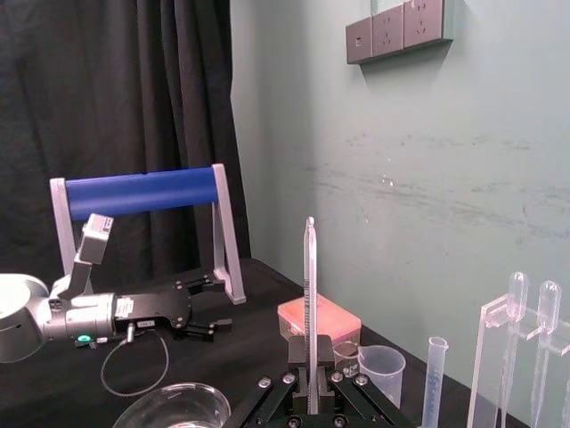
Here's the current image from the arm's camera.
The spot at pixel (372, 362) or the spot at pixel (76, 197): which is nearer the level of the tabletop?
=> The spot at pixel (372, 362).
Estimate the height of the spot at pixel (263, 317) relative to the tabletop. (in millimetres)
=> 0 millimetres.
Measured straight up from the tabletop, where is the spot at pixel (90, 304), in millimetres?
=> 141 millimetres.
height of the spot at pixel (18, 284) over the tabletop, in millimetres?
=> 172 millimetres.
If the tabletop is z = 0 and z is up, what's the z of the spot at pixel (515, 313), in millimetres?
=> 184 millimetres.
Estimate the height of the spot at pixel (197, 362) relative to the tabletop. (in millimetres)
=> 0 millimetres.
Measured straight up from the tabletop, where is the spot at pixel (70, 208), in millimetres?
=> 229 millimetres.
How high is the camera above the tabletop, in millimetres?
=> 346 millimetres.
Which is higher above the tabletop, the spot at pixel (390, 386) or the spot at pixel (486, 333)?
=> The spot at pixel (486, 333).
